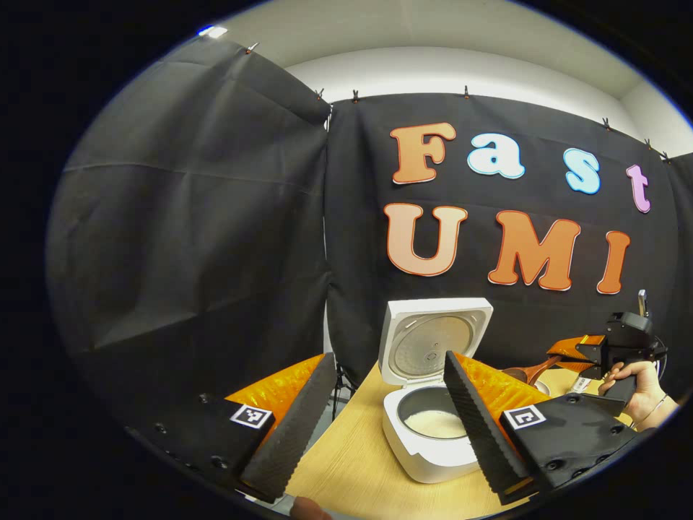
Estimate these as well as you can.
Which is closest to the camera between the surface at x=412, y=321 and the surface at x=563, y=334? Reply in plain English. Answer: Of the surface at x=412, y=321 and the surface at x=563, y=334, the shallower in depth is the surface at x=412, y=321.
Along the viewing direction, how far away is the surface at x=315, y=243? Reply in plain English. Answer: The estimated depth of the surface at x=315, y=243 from the camera is 105.5 cm.
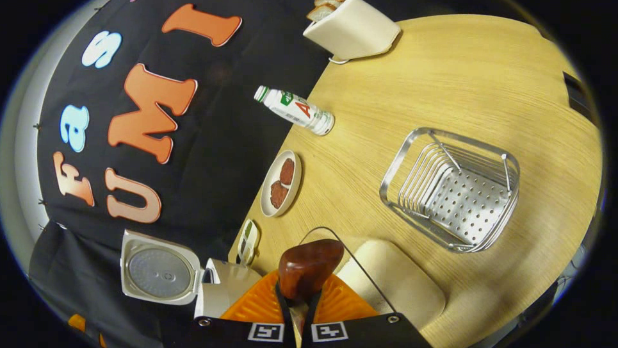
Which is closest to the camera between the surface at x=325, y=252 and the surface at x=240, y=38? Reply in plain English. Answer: Of the surface at x=325, y=252 and the surface at x=240, y=38, the shallower in depth is the surface at x=325, y=252.
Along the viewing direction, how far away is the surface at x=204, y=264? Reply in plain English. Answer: The estimated depth of the surface at x=204, y=264 from the camera is 97.8 cm.
